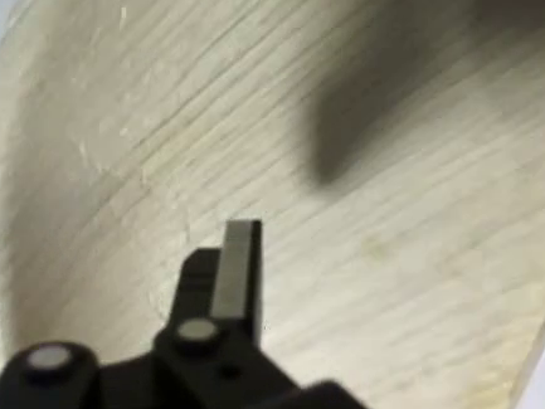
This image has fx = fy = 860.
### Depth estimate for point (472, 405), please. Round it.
8 in.

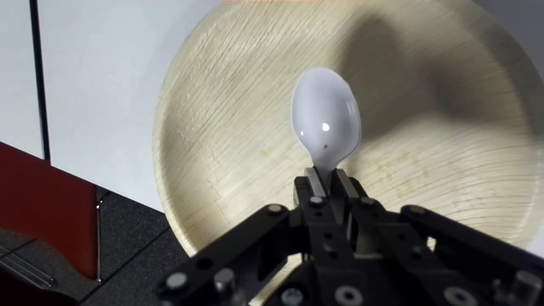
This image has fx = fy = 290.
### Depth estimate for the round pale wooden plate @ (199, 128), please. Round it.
9 in.

